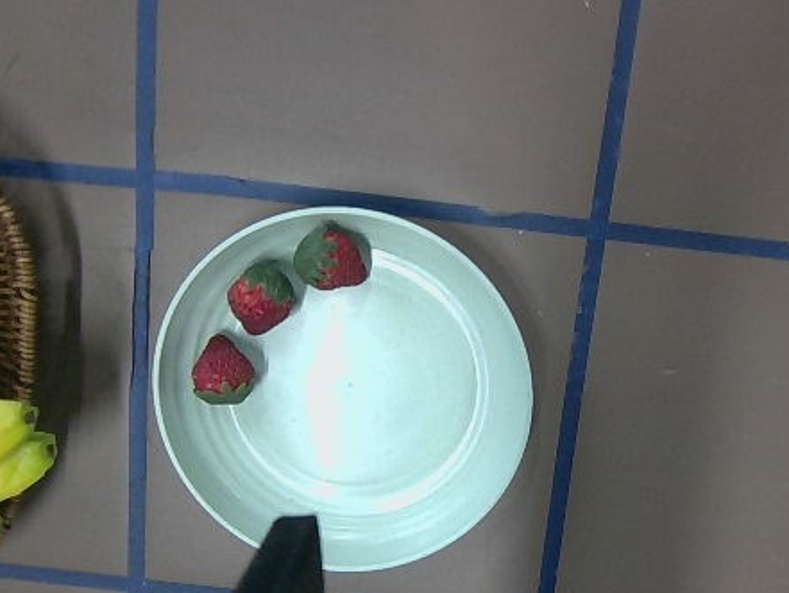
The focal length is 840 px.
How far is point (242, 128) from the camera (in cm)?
42.5
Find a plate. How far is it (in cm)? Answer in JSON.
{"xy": [408, 421], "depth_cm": 45.2}
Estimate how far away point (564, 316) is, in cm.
44.6
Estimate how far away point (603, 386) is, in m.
0.455
